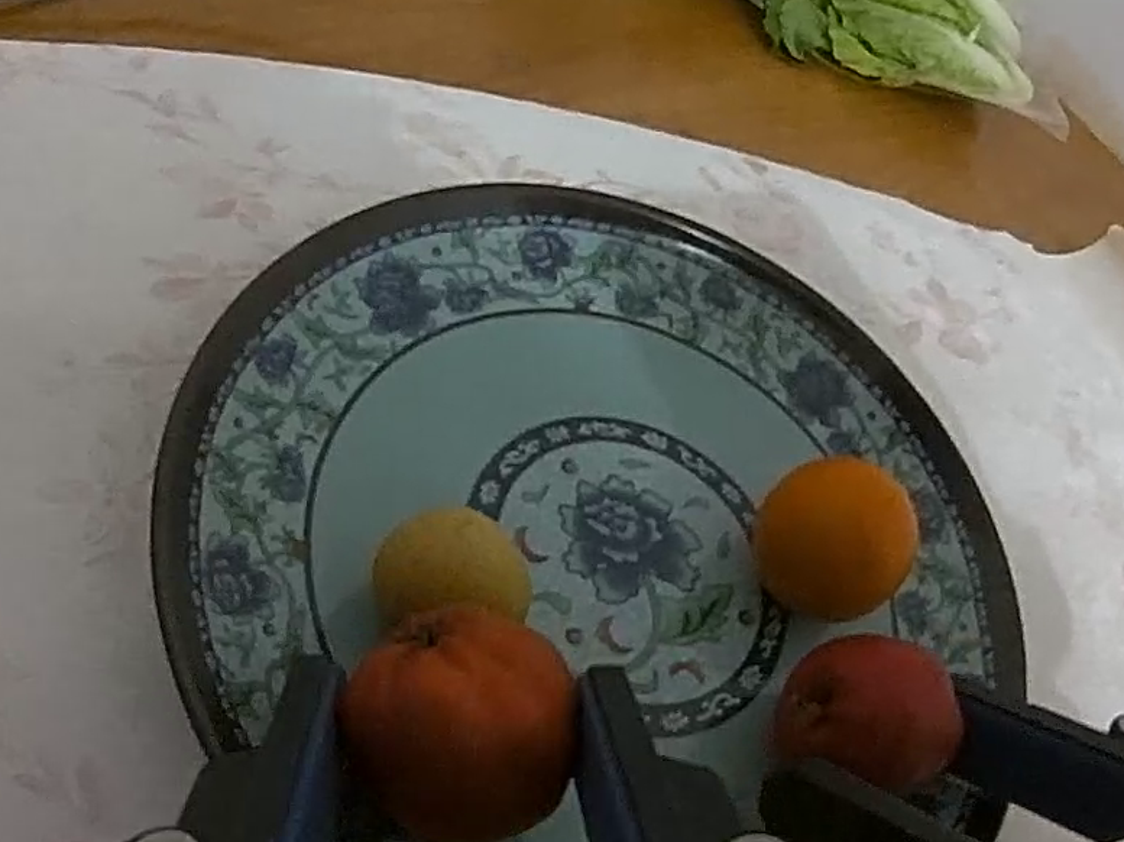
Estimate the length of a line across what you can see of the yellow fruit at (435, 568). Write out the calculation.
Physical size ≈ 2.4 cm
Edge pixels: (371, 574), (523, 560)
Size in pixels = sqrt((523 - 371)^2 + (574 - 560)^2) = 153 px
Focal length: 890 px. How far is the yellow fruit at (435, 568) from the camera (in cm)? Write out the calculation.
Depth = focal length * physical size / size in pixels = 890 * 2.4 / 153 = 14.0 cm
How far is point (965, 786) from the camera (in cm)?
14.2
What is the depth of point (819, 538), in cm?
15.0
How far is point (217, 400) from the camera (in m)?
0.15
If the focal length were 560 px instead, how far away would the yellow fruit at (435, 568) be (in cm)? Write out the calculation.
Depth = focal length * physical size / size in pixels = 560 * 2.4 / 153 = 8.8 cm
